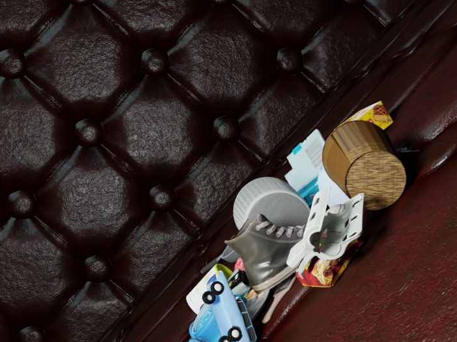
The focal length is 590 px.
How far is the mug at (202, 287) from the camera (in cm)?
136.9
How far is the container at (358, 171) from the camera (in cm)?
102.6
